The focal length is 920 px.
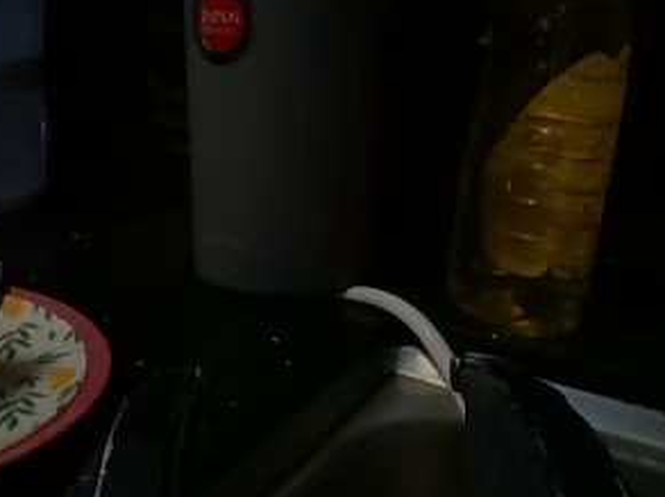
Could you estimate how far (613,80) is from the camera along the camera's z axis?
472 millimetres

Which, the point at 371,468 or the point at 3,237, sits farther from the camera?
the point at 3,237

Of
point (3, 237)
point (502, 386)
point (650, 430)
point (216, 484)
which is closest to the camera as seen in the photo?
point (502, 386)

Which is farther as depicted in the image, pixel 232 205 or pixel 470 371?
pixel 232 205

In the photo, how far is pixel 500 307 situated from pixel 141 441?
17.81 inches

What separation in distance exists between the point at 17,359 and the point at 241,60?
0.194 m

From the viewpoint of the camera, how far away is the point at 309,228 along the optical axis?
51.4 centimetres

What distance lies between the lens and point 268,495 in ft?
1.321

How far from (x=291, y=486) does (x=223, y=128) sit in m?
0.200

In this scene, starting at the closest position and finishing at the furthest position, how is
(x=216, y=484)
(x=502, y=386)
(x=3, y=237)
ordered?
(x=502, y=386), (x=216, y=484), (x=3, y=237)

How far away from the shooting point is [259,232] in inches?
20.20

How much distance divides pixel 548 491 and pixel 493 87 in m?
0.443

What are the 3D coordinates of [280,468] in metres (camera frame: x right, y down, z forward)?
(-0.024, 0.099, 0.415)

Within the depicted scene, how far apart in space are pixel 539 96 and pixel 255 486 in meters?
0.249

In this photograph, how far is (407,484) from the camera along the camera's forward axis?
47.2 centimetres

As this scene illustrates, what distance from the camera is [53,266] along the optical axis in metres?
0.551

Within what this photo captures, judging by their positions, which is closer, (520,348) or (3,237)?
(520,348)

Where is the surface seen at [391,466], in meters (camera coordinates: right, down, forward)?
(0.029, 0.110, 0.469)

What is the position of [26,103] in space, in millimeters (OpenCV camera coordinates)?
(-220, -105, 641)

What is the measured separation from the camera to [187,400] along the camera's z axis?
0.098 metres

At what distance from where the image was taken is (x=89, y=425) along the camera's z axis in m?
0.384

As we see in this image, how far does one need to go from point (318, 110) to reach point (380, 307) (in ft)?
0.391

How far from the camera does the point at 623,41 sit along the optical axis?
0.468m
